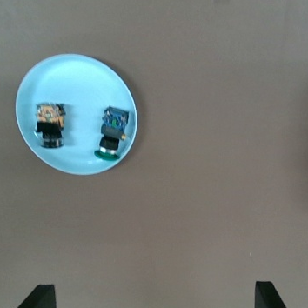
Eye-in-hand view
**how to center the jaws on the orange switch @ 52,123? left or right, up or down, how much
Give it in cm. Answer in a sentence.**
The sideways and vertical offset from the gripper's axis to the orange switch @ 52,123 is 18.0 cm left and 9.1 cm up.

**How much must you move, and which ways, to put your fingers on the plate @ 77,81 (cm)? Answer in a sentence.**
Using the gripper's own axes, the move from the fingertips to the plate @ 77,81 is 14.5 cm left, 15.5 cm up and 35.8 cm forward.

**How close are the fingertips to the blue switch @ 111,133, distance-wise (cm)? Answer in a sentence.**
The gap between the jaw tips and the blue switch @ 111,133 is about 36.7 cm.

